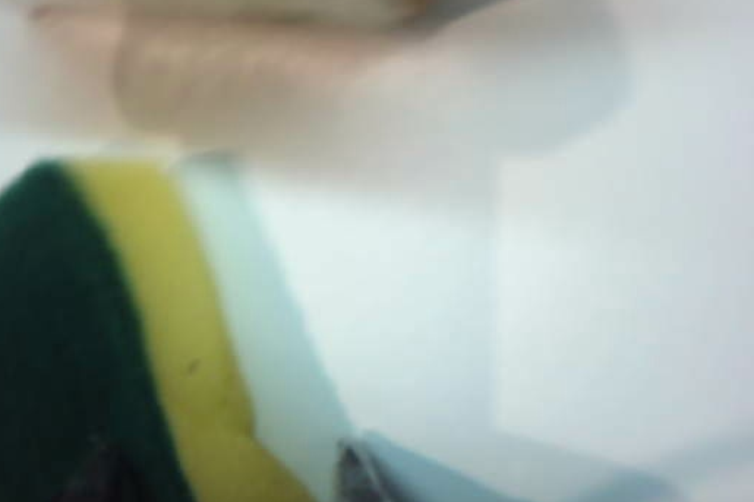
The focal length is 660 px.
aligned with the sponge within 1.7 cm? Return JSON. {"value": false}
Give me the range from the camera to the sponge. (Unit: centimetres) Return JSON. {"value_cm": 10}
